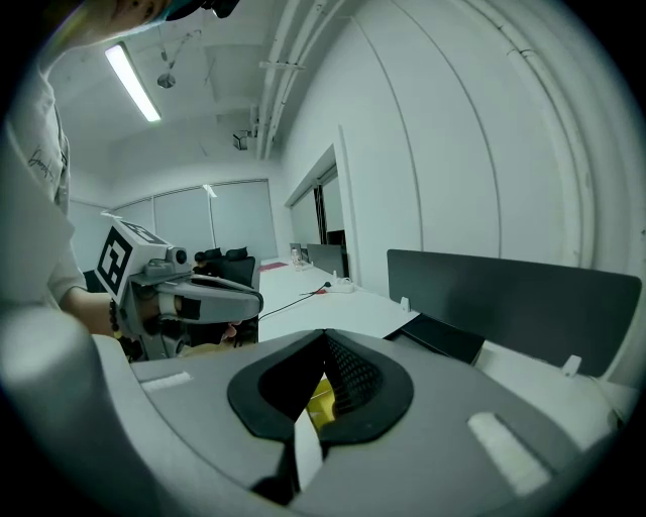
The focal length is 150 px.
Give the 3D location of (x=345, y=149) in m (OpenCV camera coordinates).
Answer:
(0.152, -0.733, 0.926)

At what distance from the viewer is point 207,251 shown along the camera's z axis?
2.213 metres

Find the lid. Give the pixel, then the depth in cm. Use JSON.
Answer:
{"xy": [444, 339], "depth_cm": 28.5}

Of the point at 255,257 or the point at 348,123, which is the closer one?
the point at 348,123

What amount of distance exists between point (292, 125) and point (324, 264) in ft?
7.184

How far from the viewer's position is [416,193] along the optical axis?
562mm

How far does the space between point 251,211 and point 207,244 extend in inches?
42.83

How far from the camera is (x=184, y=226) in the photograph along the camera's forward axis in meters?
2.296

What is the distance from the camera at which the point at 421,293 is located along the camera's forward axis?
1.634ft

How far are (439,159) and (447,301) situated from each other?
51.0 centimetres

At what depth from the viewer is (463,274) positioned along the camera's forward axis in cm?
34.3

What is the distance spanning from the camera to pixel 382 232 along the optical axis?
79.3cm

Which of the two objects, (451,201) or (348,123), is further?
(348,123)

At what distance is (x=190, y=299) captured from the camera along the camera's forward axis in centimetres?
10.9

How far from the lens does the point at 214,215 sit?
254.4 centimetres

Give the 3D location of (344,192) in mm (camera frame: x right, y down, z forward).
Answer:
(145, -439, 1002)

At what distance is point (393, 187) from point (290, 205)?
103.49 inches

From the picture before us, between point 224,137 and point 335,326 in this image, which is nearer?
point 335,326
